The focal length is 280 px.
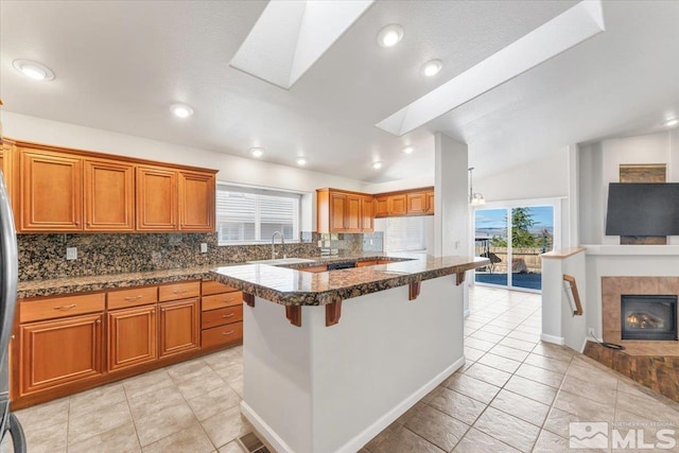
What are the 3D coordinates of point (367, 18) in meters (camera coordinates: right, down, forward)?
(0.18, -1.37, 1.83)

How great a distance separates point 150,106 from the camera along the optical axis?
2.58 meters

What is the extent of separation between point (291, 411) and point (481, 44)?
2.93 meters

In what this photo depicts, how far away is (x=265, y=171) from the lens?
14.0 feet

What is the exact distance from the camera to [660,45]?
8.05 feet

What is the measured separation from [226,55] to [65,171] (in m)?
1.85

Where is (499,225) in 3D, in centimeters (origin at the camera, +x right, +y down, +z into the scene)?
(385, -3, 670)

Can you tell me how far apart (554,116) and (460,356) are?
10.7ft

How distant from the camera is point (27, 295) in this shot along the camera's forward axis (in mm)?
2152

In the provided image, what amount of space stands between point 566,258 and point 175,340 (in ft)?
15.4

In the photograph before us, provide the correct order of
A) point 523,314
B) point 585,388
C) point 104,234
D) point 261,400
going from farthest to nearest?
point 523,314, point 104,234, point 585,388, point 261,400

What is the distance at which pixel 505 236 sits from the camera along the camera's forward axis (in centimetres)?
661

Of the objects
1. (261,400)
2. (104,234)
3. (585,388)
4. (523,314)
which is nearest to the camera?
(261,400)

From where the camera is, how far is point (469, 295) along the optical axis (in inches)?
240

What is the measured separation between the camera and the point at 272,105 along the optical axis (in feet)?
8.98

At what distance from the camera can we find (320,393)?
5.07 ft

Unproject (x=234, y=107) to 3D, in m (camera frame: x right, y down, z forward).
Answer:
(-1.02, -1.16, 2.72)

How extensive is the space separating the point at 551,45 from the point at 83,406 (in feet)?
16.1

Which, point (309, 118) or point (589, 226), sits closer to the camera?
point (309, 118)

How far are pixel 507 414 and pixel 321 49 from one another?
3.06 m

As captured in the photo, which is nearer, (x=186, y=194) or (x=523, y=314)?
(x=186, y=194)

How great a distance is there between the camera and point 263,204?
4387 mm

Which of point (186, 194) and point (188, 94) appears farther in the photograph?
point (186, 194)
